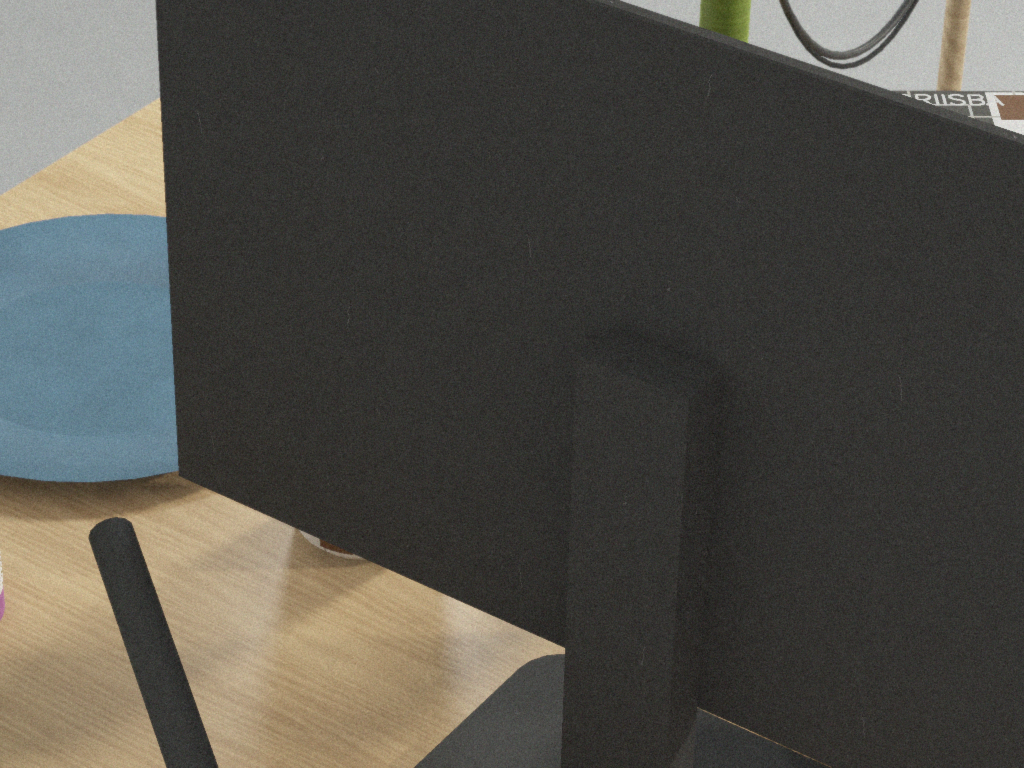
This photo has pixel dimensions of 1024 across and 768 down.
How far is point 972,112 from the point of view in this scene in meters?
1.44

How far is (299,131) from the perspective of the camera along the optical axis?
140.2cm

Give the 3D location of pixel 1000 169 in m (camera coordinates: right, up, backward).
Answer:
(0.183, 0.080, -1.197)

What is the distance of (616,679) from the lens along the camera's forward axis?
1.41m

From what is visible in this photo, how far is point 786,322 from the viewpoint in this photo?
50.91 inches

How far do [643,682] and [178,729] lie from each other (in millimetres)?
205

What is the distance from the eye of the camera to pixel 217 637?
1.61 m

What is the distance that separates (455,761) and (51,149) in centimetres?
197.9

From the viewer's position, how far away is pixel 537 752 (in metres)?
1.53

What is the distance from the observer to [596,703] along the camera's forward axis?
1428 mm

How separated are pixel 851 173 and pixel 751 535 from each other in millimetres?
193

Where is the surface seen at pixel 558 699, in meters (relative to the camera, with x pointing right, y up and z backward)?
(0.023, -0.154, -1.565)

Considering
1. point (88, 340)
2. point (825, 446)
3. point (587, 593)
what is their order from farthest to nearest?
point (88, 340) > point (587, 593) > point (825, 446)

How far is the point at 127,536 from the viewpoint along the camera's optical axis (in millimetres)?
1481

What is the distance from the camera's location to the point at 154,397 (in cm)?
177.7

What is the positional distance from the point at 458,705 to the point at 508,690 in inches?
1.04

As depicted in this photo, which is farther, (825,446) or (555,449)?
(555,449)

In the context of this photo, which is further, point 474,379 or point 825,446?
point 474,379

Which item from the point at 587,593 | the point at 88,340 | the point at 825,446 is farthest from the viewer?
the point at 88,340

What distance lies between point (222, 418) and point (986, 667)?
0.40 metres

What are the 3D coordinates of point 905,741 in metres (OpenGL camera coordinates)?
(0.168, -0.153, -1.367)

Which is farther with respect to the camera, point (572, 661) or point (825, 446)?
point (572, 661)

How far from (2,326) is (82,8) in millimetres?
1880
